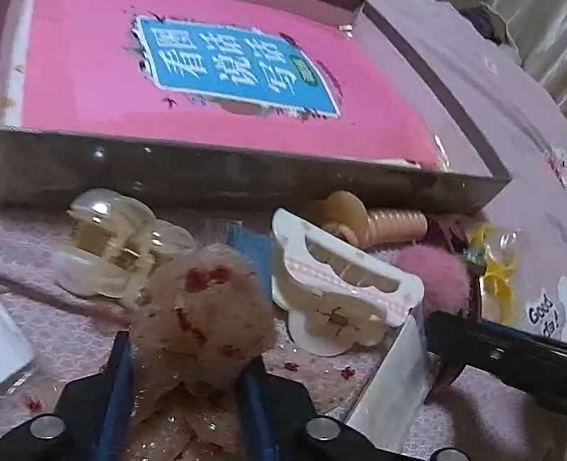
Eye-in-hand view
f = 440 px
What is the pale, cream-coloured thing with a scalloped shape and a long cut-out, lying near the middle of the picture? It looks like a plastic hair claw clip.
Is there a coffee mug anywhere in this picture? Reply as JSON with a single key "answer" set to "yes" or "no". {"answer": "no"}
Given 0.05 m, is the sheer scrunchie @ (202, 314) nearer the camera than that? No.
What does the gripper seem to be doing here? It seems to be picking up a sheer, speckled piece of fabric from among the small items.
